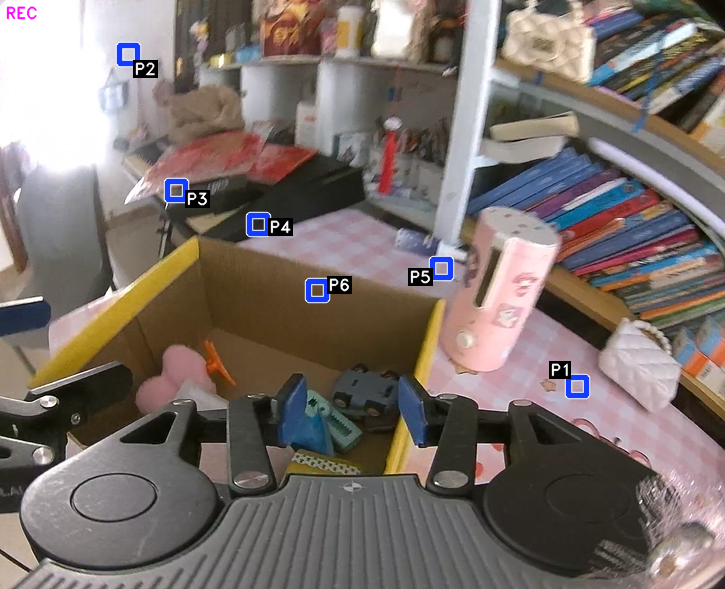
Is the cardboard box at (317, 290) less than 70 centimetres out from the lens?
Yes.
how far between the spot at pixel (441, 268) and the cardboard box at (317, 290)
27.7 centimetres.
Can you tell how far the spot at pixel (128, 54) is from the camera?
145.9 centimetres.
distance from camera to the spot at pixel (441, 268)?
50.4 centimetres.
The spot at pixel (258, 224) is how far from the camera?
56.1 centimetres.
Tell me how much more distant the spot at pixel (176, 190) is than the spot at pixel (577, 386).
32.4 centimetres.
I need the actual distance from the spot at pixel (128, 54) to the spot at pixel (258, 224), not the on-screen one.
223.6 centimetres.
